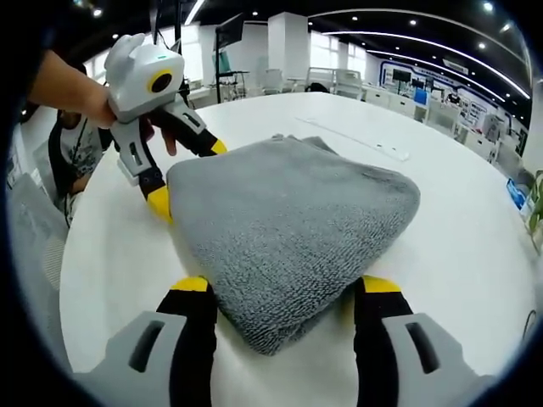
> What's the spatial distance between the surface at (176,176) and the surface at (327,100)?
788 millimetres
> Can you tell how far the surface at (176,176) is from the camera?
159 millimetres
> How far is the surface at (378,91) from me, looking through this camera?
1938 millimetres
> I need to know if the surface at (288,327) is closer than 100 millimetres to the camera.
Yes
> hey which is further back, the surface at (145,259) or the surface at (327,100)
The surface at (327,100)
